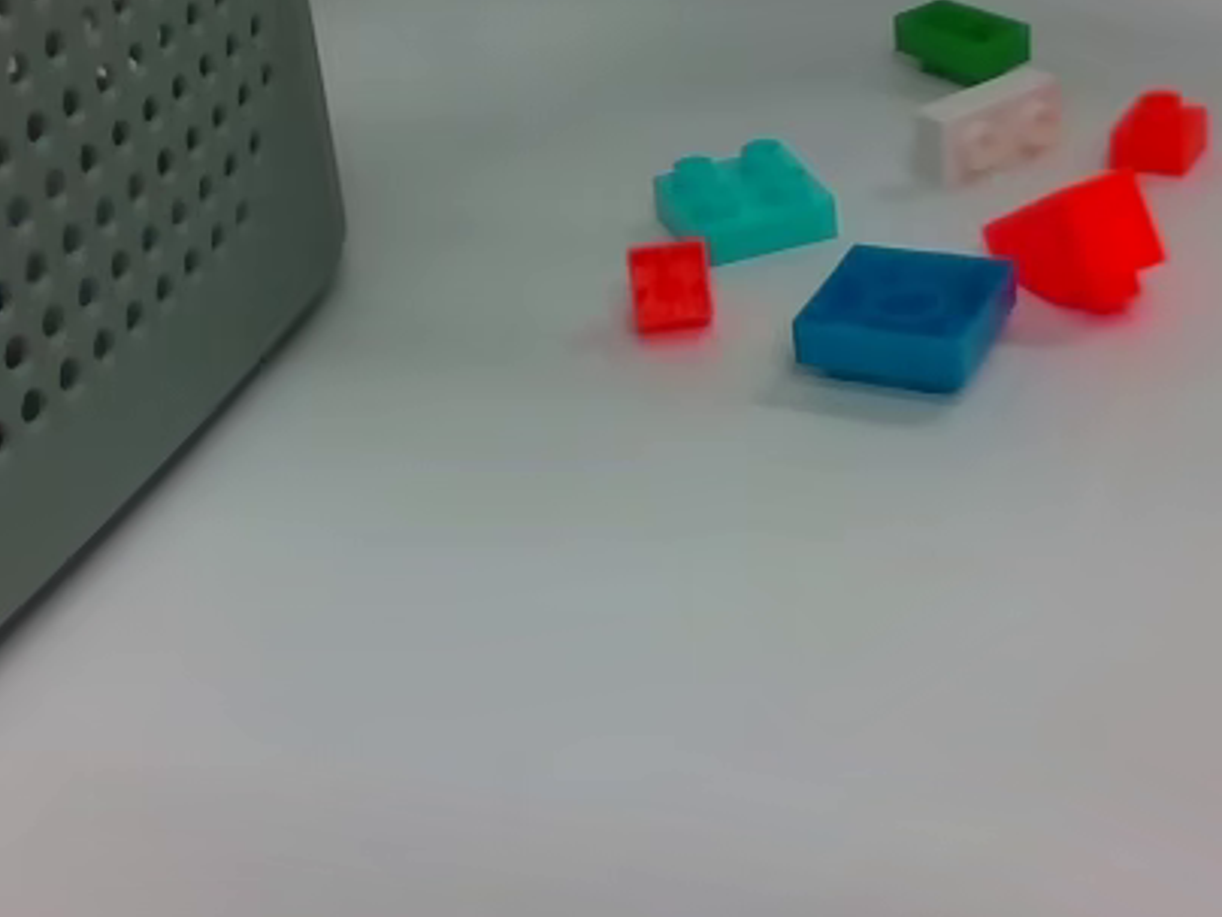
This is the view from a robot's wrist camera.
the small red block seen at (669, 270)–the green block seen at (963, 43) distance: 12.2 cm.
width of the green block seen at (963, 43) in scene: 1.9 cm.
the green block seen at (963, 43) length: 3.2 cm.
the small red block seen at (669, 270) physical width: 1.5 cm.
the small white block seen at (996, 125) estimated length: 3.3 cm.
shallower of the green block seen at (963, 43) and the small red block seen at (669, 270): The small red block.
